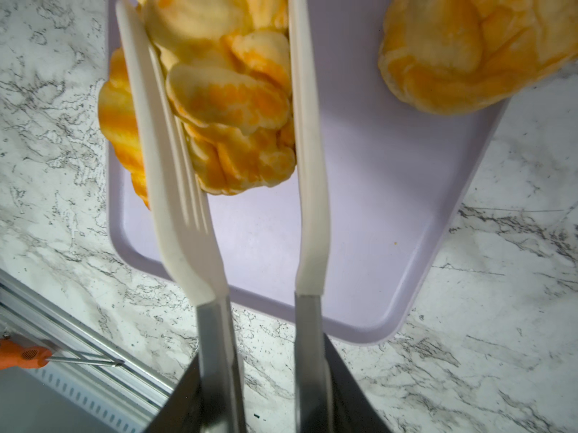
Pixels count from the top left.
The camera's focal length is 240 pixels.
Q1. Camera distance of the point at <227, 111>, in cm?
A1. 7.4 centimeters

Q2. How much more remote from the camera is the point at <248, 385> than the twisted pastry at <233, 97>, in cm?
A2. 19.3 centimeters

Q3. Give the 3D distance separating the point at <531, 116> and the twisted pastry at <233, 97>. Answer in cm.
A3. 19.5 centimeters

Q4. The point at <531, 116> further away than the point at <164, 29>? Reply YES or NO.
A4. YES

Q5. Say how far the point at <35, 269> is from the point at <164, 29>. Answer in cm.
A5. 33.6 centimeters

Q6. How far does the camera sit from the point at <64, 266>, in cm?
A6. 25.0 centimeters

